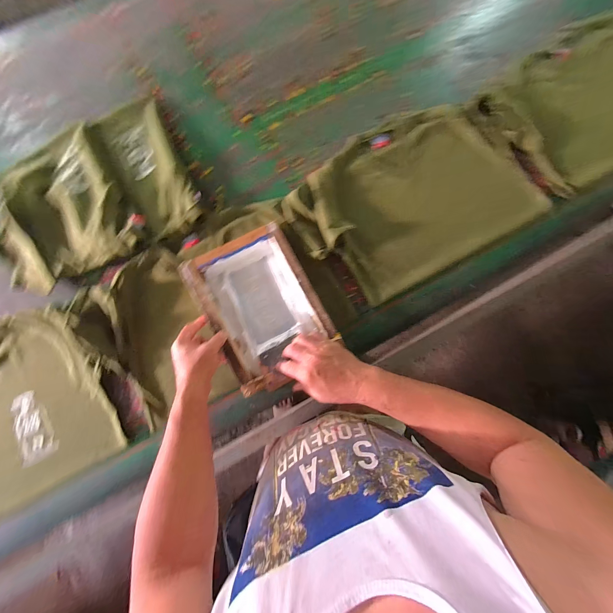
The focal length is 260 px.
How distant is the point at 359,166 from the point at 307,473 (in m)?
0.613

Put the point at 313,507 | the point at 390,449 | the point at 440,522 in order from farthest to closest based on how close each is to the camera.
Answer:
the point at 390,449 > the point at 313,507 > the point at 440,522

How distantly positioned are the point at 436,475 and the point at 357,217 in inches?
19.53

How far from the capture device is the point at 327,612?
20.4cm

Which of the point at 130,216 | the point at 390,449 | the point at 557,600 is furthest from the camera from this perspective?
the point at 130,216

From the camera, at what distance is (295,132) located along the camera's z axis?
25.79 inches

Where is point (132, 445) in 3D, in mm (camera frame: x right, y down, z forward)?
(-350, 280, 531)

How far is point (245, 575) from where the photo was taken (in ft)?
0.840

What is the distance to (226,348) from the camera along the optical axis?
52.3 centimetres

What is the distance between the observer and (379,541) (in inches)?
9.25

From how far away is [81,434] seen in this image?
0.540 m

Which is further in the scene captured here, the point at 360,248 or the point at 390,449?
the point at 360,248

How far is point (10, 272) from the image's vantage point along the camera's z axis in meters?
0.564

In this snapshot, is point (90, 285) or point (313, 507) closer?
point (313, 507)

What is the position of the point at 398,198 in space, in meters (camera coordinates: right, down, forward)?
(0.211, -0.247, 0.602)

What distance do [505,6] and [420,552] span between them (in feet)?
3.779

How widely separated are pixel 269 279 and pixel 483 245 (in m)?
0.506

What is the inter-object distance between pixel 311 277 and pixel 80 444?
58.8cm

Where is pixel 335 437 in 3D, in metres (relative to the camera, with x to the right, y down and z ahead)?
(0.043, 0.196, 0.392)

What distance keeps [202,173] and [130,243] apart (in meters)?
0.227

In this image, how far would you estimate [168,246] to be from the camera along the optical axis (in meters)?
0.585

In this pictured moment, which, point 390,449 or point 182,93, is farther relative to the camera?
point 182,93

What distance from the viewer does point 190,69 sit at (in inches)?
25.68
